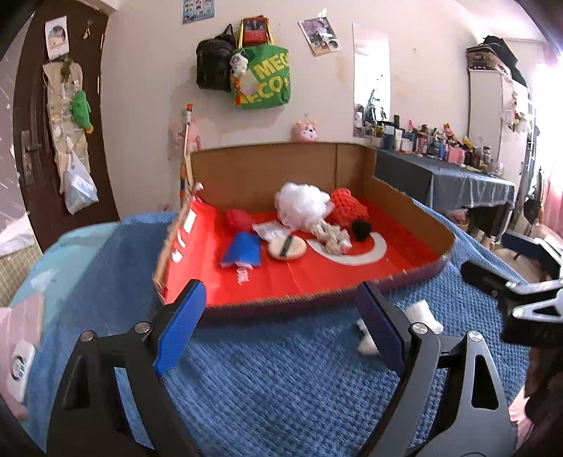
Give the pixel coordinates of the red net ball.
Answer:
[348,203]

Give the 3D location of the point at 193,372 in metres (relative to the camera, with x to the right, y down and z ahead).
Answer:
(-0.077, 0.133, 0.151)

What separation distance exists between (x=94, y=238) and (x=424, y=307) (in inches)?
24.19

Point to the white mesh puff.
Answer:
[302,203]

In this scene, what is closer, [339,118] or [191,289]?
[191,289]

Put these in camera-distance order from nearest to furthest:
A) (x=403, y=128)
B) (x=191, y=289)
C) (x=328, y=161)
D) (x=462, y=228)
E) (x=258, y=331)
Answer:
(x=191, y=289) → (x=258, y=331) → (x=328, y=161) → (x=462, y=228) → (x=403, y=128)

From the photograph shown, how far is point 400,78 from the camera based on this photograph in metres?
1.140

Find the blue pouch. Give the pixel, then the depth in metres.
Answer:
(244, 251), 0.295 metres

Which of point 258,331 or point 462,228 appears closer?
point 258,331

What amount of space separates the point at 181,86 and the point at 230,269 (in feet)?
4.204

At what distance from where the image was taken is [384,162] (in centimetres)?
114.1

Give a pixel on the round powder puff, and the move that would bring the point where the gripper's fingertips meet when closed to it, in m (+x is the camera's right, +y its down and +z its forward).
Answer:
(286, 247), offset (0.011, -0.003, 0.171)

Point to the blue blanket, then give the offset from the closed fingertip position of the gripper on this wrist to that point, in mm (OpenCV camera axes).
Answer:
(267, 379), offset (-10, 99, 22)

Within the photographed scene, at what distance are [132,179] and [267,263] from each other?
143.4 cm

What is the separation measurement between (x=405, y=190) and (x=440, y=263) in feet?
2.941

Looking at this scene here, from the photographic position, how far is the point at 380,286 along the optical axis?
0.694ft

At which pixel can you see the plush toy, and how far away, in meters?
[420,313], 0.185 meters

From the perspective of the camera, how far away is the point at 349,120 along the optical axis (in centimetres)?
127.0

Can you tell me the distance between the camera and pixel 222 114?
3.776ft

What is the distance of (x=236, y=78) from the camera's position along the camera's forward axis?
0.932m

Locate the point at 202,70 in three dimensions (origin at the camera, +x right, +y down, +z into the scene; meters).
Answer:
(-0.411, -0.819, 0.888)

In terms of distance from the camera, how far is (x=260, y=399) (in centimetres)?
13.5

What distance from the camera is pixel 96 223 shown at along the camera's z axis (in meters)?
1.041
